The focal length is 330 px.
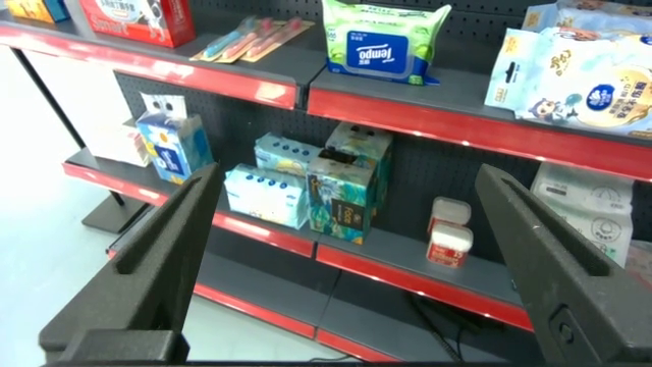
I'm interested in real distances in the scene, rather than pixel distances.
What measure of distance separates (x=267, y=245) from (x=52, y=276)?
2.617 feet

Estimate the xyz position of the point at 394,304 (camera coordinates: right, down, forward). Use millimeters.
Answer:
(217, 363, 1043)

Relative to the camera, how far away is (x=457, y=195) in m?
0.86

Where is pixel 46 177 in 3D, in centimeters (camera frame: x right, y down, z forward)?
(-130.3, -4.9, 154.3)

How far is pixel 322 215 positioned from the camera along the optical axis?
75.7 cm

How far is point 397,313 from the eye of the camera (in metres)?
1.02

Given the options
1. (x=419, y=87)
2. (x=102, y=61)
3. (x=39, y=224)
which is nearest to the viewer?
(x=419, y=87)

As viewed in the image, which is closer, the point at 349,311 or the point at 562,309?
the point at 562,309

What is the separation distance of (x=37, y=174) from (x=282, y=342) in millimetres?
1439

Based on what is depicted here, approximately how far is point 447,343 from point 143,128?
3.323 feet

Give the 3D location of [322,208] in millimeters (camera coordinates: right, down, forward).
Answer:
(-7, 45, 741)

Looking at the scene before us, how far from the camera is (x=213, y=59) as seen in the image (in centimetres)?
57.8

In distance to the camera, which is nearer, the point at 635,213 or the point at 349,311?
the point at 635,213

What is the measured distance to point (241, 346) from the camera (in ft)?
3.44

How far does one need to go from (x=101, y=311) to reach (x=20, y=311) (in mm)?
1495

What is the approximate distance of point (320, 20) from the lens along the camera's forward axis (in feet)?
2.46

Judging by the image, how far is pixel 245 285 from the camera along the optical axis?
106.1 centimetres

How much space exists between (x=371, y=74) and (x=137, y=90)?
91.2cm

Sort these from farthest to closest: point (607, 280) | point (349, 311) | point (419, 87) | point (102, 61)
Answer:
point (349, 311) > point (102, 61) > point (419, 87) > point (607, 280)

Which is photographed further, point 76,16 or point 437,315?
point 437,315

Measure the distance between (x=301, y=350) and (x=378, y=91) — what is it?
85.7 centimetres

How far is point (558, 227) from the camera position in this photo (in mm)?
88

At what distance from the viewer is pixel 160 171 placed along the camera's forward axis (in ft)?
2.90
